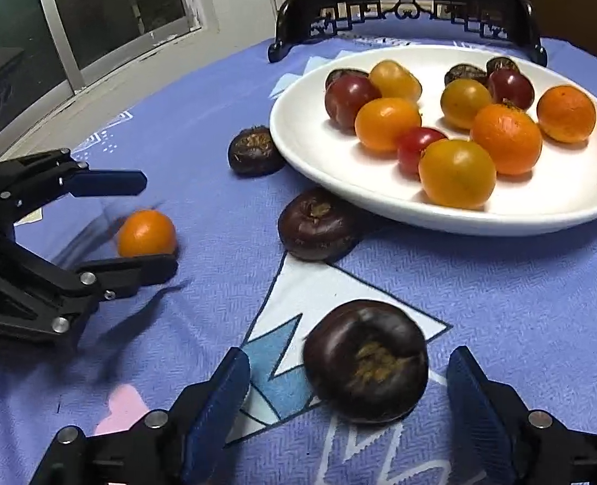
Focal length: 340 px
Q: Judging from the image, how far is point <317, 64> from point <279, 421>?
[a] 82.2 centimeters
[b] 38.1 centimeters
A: b
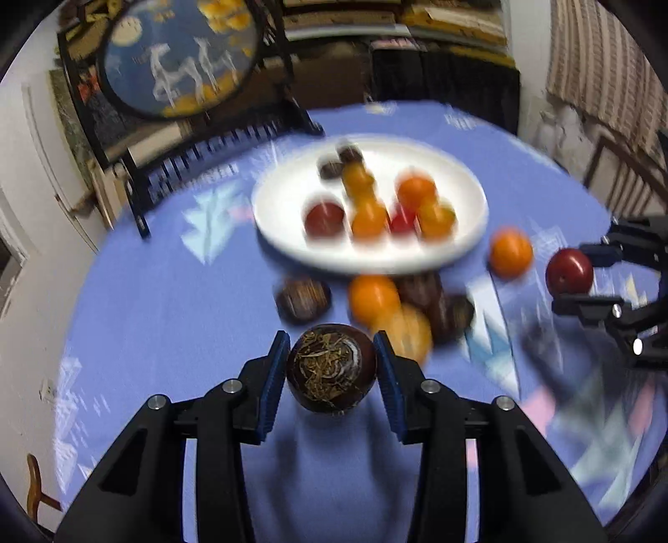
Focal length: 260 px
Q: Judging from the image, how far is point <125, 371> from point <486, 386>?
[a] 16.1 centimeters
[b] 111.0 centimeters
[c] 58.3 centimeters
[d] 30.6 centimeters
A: d
